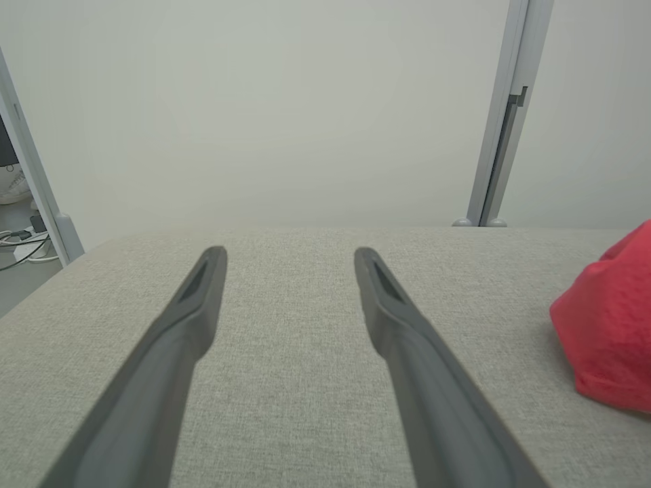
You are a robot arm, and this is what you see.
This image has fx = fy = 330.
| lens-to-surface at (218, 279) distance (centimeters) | 9 |
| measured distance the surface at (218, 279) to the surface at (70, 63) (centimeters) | 83 |
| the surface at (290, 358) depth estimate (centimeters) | 25 |
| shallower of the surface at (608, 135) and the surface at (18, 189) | surface at (608, 135) |
